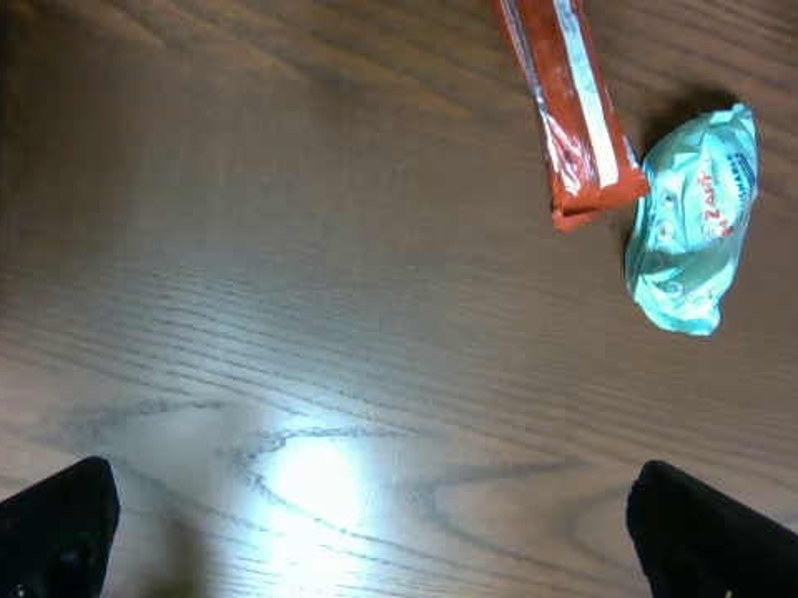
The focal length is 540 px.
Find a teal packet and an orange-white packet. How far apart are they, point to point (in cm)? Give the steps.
Teal packet: at (692, 218), depth ≈ 27.5 cm
Orange-white packet: at (596, 175), depth ≈ 27.3 cm
Offset across the image ≈ 5.5 cm
Depth offset = 27.5 - 27.3 = 0.2 cm
Straight-line distance = sqrt(offset across the image^2 + depth offset^2) = sqrt(5.5^2 + 0.2^2) = 5.5 cm
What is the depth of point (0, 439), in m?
0.309
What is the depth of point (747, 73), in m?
0.297
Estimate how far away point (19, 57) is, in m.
0.266
